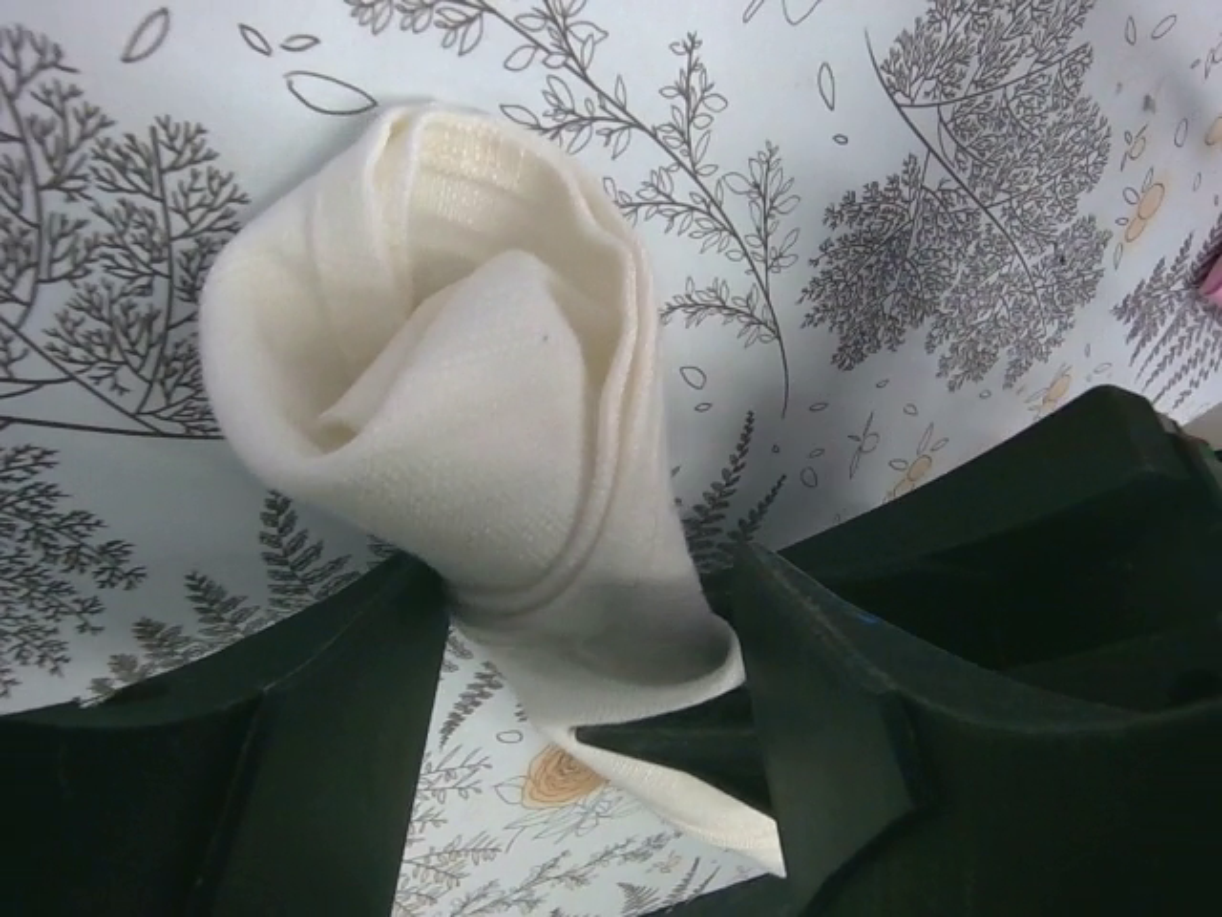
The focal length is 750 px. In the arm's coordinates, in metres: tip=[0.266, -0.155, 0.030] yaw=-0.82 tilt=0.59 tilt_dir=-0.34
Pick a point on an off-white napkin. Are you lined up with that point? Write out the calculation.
Off-white napkin: at (430, 325)
Spot straight below the gripper: (552, 512)
Gap right in the picture ≈ -0.027 m
Gap up in the picture ≈ 0.058 m
Picture right, in the arm's axes = (cos(yaw), sin(yaw)) = (cos(-0.82), sin(-0.82)) = (0.682, -0.731)
Picture up, in the arm's axes = (-sin(yaw), cos(yaw)) = (0.731, 0.682)
Move = gap right · picture right + gap up · picture up = -0.027 · (0.682, -0.731) + 0.058 · (0.731, 0.682) = (0.024, 0.059) m
Target = tip + move = (0.266, -0.155) + (0.024, 0.059) = (0.290, -0.096) m
Distance to move = √(0.024² + 0.059²) = 0.064 m
Lined up (within 0.02 m)? 0.064 ≥ 0.02, so no
